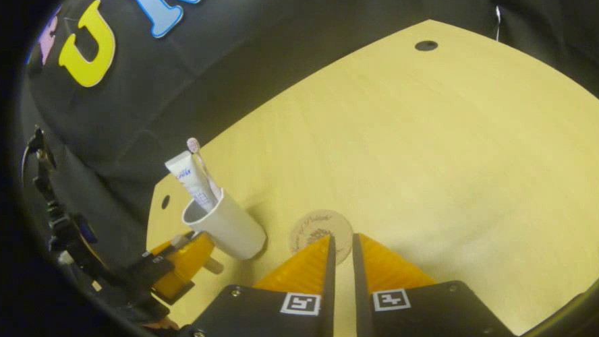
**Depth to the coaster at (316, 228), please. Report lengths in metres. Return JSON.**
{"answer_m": 0.288}

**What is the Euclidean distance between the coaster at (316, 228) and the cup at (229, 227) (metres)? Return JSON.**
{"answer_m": 0.118}

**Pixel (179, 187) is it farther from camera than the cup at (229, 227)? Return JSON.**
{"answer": true}

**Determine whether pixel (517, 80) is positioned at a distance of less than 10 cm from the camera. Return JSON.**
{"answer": false}

